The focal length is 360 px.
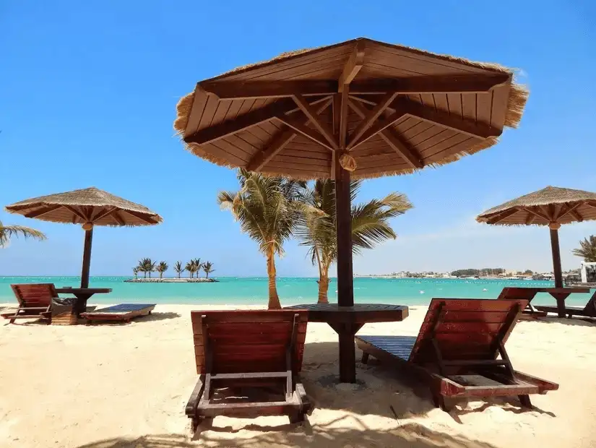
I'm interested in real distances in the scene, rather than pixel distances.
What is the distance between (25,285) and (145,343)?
4051mm

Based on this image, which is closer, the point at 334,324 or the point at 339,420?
the point at 339,420

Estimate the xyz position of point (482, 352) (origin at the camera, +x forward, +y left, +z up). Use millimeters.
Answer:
(3289, -1692, -1185)

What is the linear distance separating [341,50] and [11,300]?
24806 millimetres

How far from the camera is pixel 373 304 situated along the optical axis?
425cm

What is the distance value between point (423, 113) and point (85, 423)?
13.5ft

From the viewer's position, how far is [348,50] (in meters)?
2.80

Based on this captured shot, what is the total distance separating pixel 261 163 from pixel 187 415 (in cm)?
313

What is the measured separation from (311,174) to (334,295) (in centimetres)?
3070

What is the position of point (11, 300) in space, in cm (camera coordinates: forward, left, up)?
(1908, 1528, -410)

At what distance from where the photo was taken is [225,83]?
294 centimetres

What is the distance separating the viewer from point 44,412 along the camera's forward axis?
114 inches

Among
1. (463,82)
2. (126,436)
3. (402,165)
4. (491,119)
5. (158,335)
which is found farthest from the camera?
(158,335)

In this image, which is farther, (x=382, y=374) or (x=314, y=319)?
(x=382, y=374)

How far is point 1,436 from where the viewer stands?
8.27 ft

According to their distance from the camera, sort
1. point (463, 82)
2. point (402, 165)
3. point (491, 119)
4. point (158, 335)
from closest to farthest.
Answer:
point (463, 82) → point (491, 119) → point (402, 165) → point (158, 335)

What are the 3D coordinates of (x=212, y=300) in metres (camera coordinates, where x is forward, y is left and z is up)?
(26.59, 6.38, -5.66)

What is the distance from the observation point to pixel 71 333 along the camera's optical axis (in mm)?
6332

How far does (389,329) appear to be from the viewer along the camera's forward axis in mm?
7555

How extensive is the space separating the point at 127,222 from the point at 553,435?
10614mm

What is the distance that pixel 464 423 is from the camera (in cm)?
268

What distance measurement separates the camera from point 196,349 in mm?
2961

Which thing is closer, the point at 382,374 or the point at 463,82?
the point at 463,82
